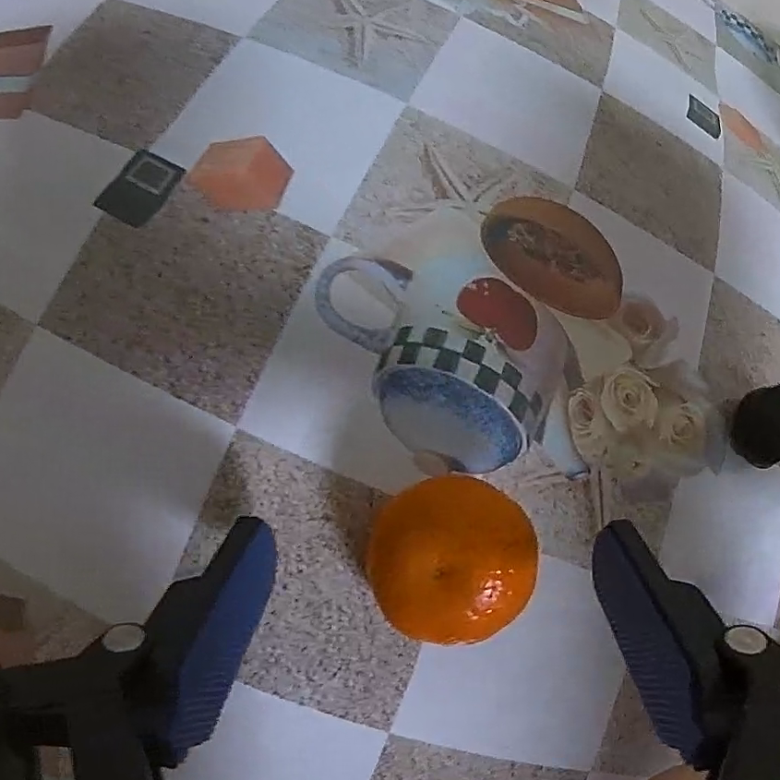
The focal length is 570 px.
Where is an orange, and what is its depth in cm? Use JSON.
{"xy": [452, 560], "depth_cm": 11.5}
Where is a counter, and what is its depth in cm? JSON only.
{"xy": [78, 482], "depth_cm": 12.4}
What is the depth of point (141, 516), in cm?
12.6
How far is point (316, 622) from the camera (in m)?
0.132
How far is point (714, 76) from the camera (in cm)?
25.3
